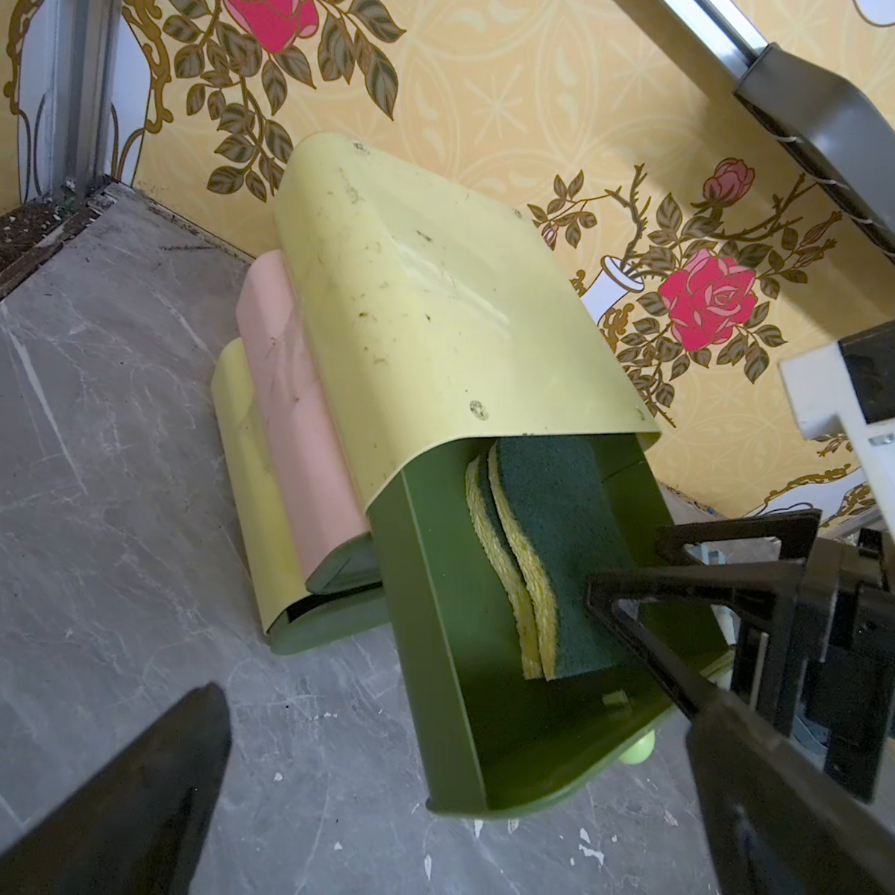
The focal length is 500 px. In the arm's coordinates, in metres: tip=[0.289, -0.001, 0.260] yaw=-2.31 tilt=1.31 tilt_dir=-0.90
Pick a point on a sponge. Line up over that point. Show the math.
Sponge: pixel (479, 492)
Going straight down, the gripper lands at: (178, 877)
Error right in the picture ≈ 0.074 m
Error up in the picture ≈ 0.146 m
Picture right, in the arm's axes = (cos(yaw), sin(yaw)) = (cos(-2.31), sin(-2.31)) = (-0.674, -0.739)
Picture up, in the arm's axes = (-sin(yaw), cos(yaw)) = (0.739, -0.674)
Move = error right × picture right + error up × picture up = 0.074 × (-0.674, -0.739) + 0.146 × (0.739, -0.674) = (0.058, -0.153) m
Goal = tip + move = (0.289, -0.001) + (0.058, -0.153) = (0.347, -0.154) m
Length of the move = √(0.058² + (-0.153)²) = 0.164 m
Already lined up (within 0.02 m)? 0.164 ≥ 0.02, so no
